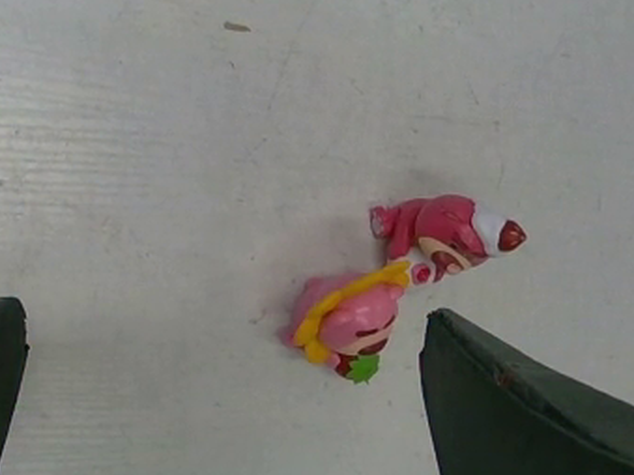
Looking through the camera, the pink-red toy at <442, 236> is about 0.315 meters away.
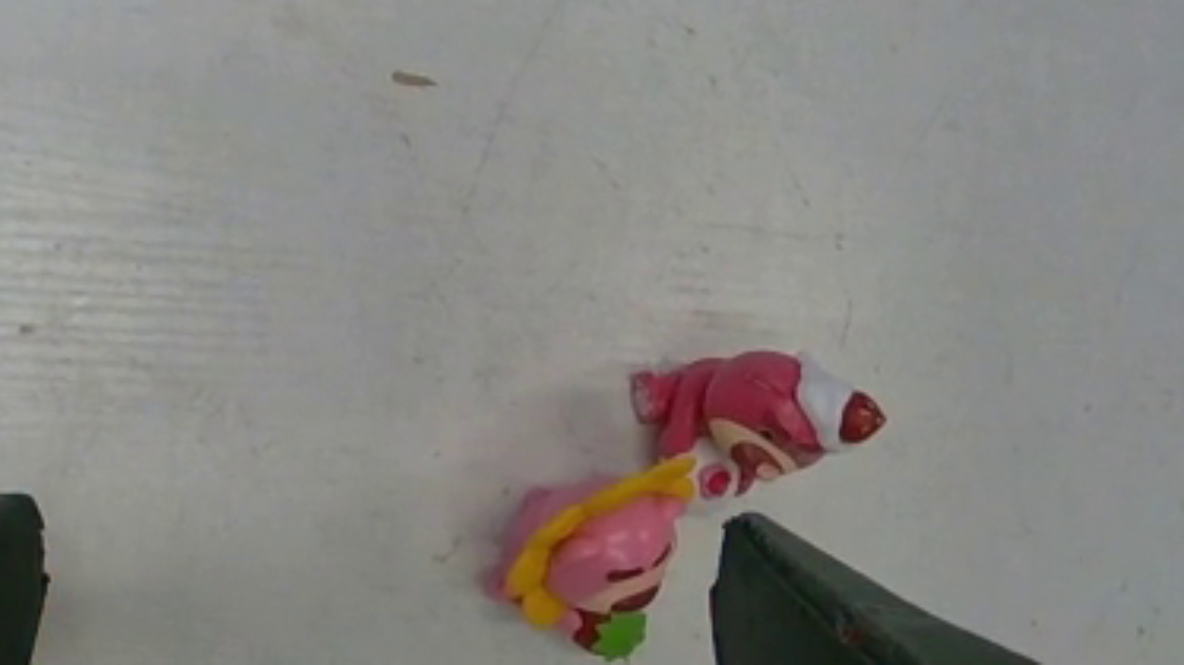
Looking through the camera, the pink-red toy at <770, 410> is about 0.322 meters away.
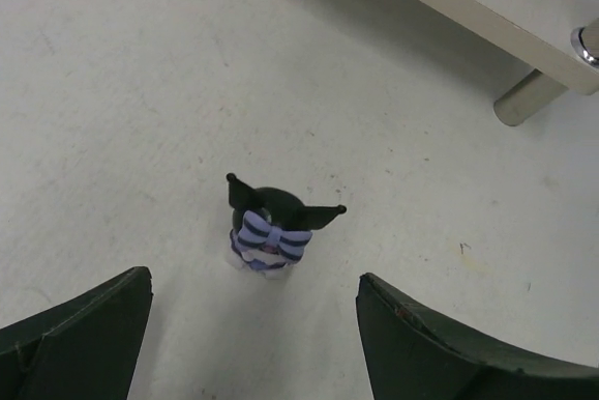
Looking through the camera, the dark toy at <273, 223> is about 0.170 meters away.
